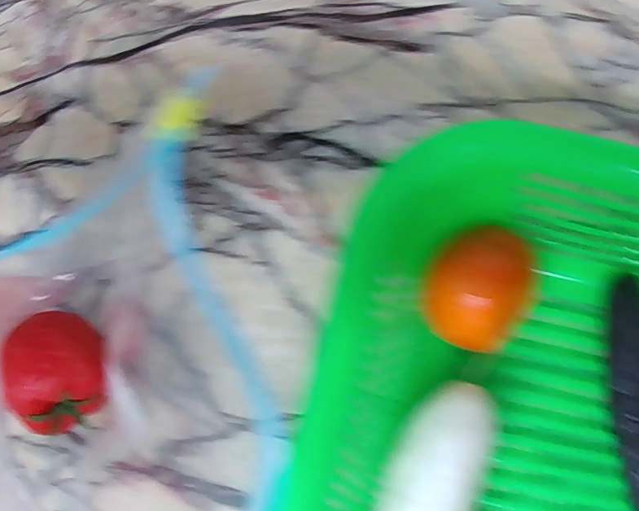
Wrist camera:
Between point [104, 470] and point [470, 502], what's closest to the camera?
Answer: point [470, 502]
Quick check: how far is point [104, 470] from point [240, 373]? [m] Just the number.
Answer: 0.121
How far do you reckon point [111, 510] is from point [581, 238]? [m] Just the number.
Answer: 0.330
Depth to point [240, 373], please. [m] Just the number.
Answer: 0.320
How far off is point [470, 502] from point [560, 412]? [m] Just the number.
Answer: 0.077
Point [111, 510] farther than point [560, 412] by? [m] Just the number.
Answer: 0.056
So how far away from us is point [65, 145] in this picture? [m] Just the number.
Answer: 0.415
